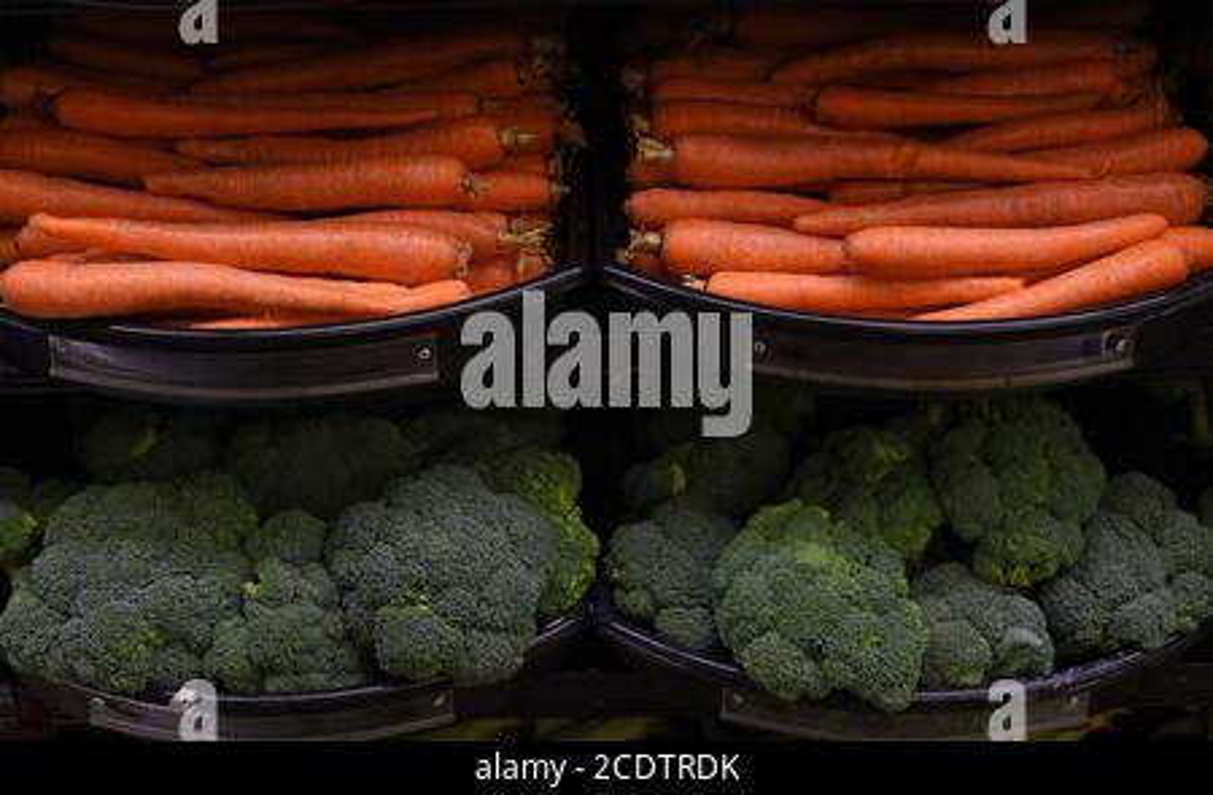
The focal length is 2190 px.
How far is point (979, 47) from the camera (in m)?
1.137
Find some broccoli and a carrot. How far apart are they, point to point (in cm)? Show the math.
Broccoli: pixel (443, 575), depth ~ 110.1 cm
Carrot: pixel (839, 163), depth ~ 113.0 cm
Offset in the image plane ~ 29.2 cm
Depth offset = 113.0 - 110.1 = 2.9 cm
Straight-line distance = sqrt(offset in the image plane**2 + depth offset**2) = sqrt(29.2**2 + 2.9**2) = 29.3 cm
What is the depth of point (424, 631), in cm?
109.5
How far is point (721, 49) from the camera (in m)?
1.178
